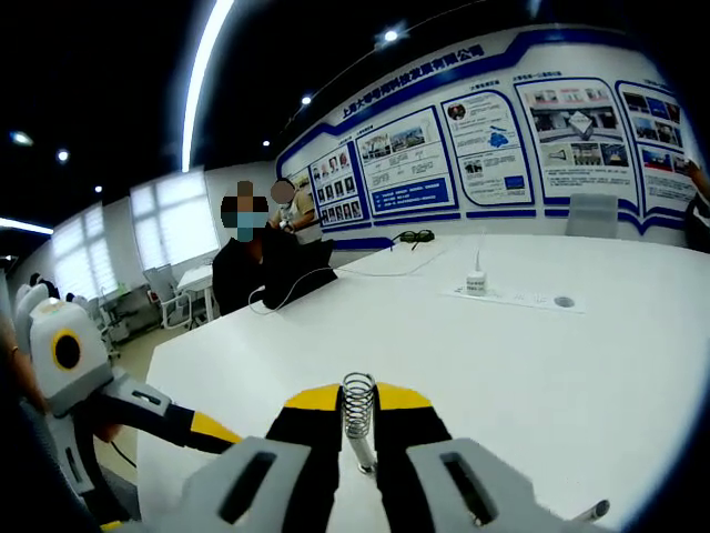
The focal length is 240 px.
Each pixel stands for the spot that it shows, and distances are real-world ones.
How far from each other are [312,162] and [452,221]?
246.3 centimetres

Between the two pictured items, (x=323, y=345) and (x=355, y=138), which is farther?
(x=355, y=138)

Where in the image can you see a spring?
[357, 403]

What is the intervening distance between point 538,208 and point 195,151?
508.1 centimetres

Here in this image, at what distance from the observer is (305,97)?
2.362 m

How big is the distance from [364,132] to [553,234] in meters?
2.343

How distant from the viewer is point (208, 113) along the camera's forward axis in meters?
2.256

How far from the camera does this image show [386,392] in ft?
0.323

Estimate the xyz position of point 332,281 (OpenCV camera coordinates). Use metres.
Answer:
(-0.079, 0.020, 0.681)

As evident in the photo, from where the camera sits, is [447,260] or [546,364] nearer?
[546,364]

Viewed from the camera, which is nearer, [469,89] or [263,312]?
[263,312]

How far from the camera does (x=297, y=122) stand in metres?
3.228

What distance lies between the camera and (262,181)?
4.338 m

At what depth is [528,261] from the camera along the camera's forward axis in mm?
484

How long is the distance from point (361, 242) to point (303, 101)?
218.4 cm

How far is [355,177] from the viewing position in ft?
9.447

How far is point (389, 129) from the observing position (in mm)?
2223

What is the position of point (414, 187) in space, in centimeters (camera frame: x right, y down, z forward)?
(59.0, -93.4, 232.9)
